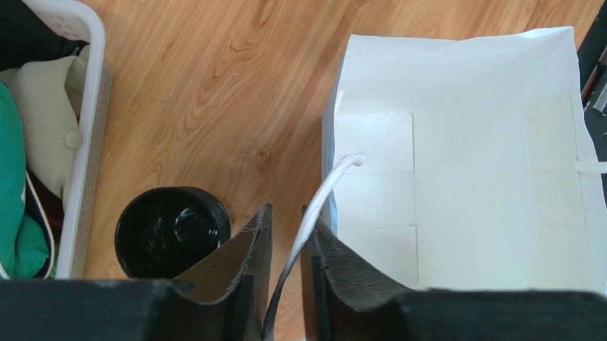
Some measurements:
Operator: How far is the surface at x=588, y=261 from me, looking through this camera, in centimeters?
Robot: 20.1 centimeters from the camera.
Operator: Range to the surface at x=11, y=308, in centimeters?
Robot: The depth is 3.0 centimeters.
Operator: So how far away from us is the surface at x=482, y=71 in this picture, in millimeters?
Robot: Roughly 250 millimeters.
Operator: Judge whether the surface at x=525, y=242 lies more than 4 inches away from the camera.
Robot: Yes
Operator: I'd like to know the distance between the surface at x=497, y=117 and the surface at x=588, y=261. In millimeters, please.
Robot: About 113 millimeters.
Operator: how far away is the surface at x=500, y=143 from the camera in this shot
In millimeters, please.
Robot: Around 275 millimeters.
